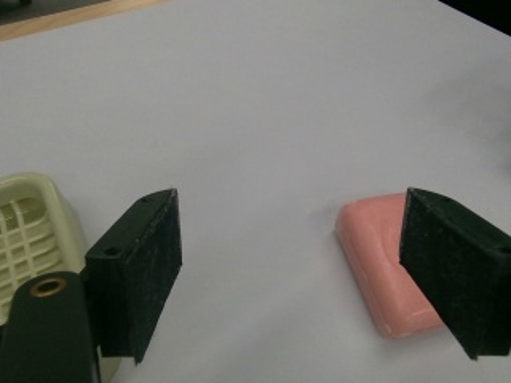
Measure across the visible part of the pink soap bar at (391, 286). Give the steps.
Actual size ≈ 7.6 cm
Edge pixels: (366, 198), (406, 336)
Apparent size = √((406 - 366)² + (336 - 198)²) = 144 px
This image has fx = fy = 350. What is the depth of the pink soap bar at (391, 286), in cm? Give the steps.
Depth = focal length · actual size / apparent size = 350 · 7.6 / 144 = 18.5 cm
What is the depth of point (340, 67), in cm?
33.1
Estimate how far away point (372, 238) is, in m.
0.189
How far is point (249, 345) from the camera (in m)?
0.179
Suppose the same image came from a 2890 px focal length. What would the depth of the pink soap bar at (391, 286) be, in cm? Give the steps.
Depth = focal length · actual size / apparent size = 2890 · 7.6 / 144 = 152.5 cm
